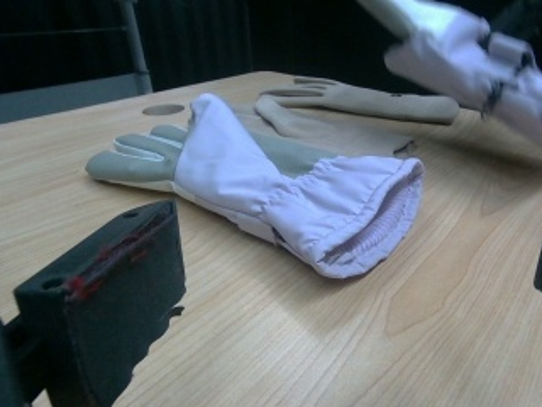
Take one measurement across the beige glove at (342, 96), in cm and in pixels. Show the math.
Physical size: about 23.1 cm
Edges: (272, 88), (457, 111)
Size in the image = sqrt((457 - 272)^2 + (111 - 88)^2) = 186 px
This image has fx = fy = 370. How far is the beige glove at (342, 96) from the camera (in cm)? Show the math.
Depth = focal length * physical size / size in the image = 370 * 23.1 / 186 = 46.0 cm
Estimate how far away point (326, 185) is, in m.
0.213
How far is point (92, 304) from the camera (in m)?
0.061
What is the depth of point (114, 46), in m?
1.053
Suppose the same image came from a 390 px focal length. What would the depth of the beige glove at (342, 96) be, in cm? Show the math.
Depth = focal length * physical size / size in the image = 390 * 23.1 / 186 = 48.4 cm
